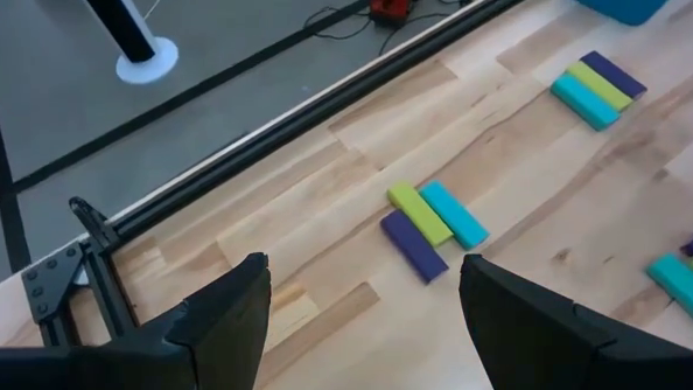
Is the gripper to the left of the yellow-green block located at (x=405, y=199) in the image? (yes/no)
yes

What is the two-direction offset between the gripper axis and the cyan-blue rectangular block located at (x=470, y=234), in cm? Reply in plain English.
The in-plane displacement from the gripper axis to the cyan-blue rectangular block located at (x=470, y=234) amounts to 12.2 centimeters to the right and 9.4 centimeters down.

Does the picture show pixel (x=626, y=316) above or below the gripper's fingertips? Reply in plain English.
In the picture, pixel (x=626, y=316) is below the gripper's fingertips.

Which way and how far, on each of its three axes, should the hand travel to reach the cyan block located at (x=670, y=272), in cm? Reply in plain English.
The three-part move needed to put the fingertips on the cyan block located at (x=670, y=272) is 28.5 centimeters to the right, 11.2 centimeters down and 19.2 centimeters forward.

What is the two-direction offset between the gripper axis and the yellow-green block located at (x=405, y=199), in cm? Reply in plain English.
In the gripper's frame, pointing the fingers straight at the yellow-green block located at (x=405, y=199) calls for a shift of 6.3 centimeters to the right and 7.1 centimeters down.

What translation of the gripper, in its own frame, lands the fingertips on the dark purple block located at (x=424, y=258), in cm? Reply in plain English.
The fingertips will meet the dark purple block located at (x=424, y=258) after a gripper-frame move of 7.5 centimeters to the right, 11.4 centimeters down and 22.1 centimeters forward.

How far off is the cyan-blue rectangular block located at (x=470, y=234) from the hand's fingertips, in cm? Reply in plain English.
The Euclidean distance from the gripper fingertips to the cyan-blue rectangular block located at (x=470, y=234) is 28.0 centimeters.

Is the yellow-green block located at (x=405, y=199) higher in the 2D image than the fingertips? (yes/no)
Yes.

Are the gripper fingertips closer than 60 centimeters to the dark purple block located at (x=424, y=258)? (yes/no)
yes

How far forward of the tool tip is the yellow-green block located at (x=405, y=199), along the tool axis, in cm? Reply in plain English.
Projected onto the approach axis, the distance from the fingertips to the yellow-green block located at (x=405, y=199) comes to 26.8 centimeters.

